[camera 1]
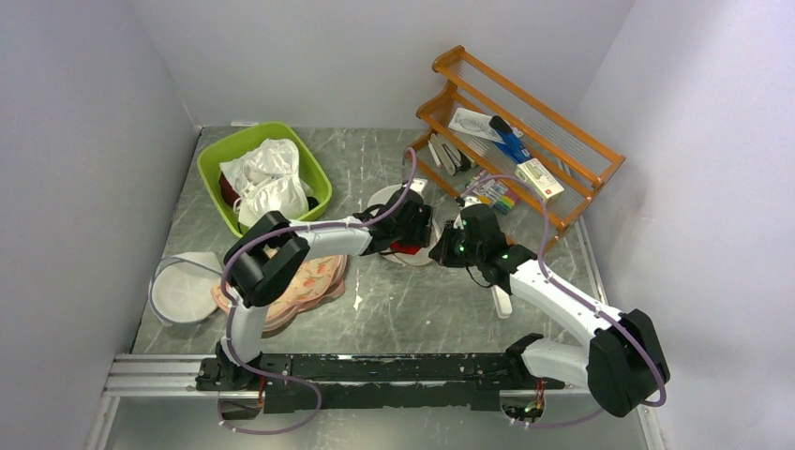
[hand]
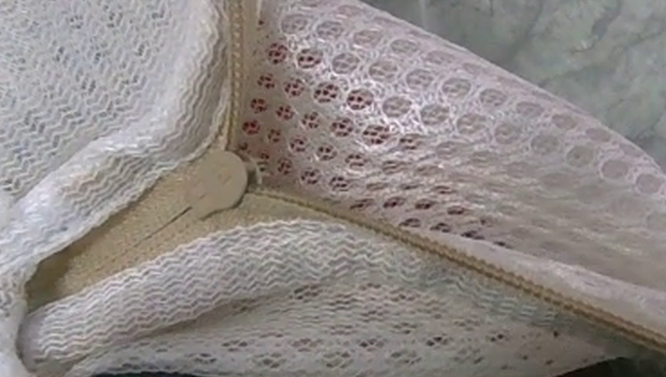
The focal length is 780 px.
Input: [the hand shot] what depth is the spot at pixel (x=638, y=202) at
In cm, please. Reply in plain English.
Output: 11 centimetres or so.
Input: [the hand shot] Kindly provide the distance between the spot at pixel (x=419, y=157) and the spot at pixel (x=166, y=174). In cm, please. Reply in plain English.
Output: They're about 3 centimetres apart.
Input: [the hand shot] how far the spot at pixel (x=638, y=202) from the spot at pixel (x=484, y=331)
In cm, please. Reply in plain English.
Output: Somewhere around 3 centimetres.
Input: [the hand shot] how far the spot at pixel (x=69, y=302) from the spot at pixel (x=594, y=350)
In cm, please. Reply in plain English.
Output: 7 centimetres or so.
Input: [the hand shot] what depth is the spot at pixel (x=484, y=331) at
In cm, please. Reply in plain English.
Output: 10 centimetres or so.
